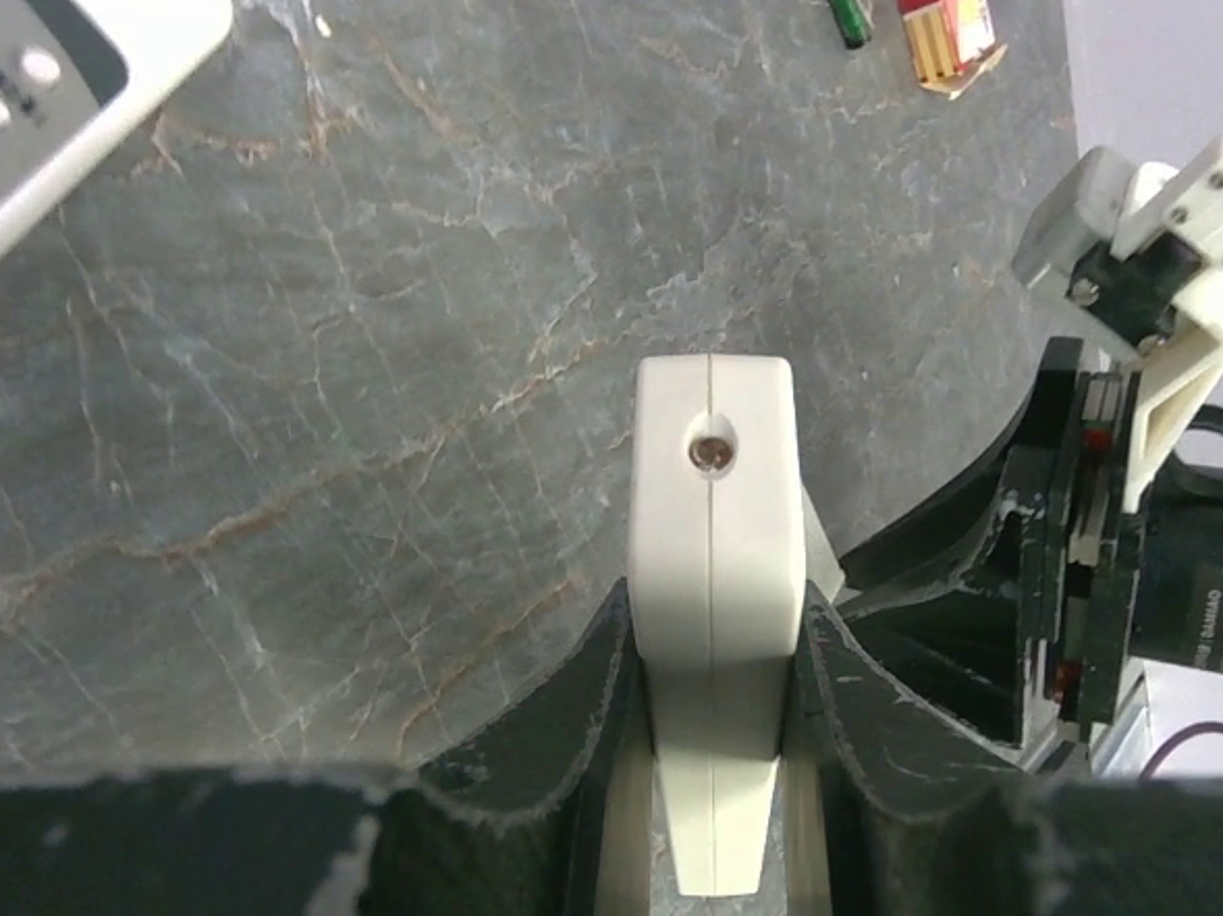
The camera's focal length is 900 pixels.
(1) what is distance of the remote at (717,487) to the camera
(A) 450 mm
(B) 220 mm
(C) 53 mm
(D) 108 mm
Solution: (D)
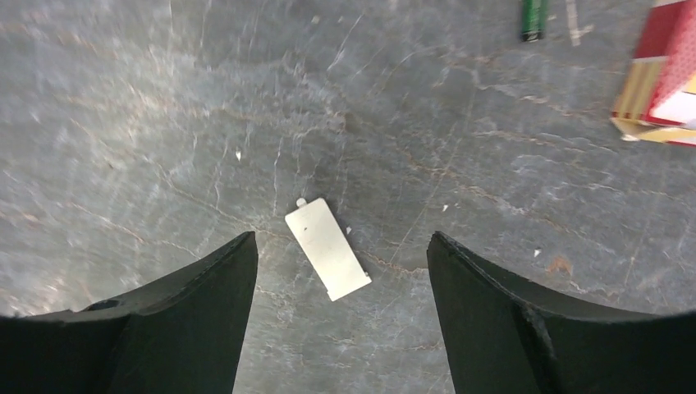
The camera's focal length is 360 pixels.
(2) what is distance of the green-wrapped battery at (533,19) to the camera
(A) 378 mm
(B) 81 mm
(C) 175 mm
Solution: (C)
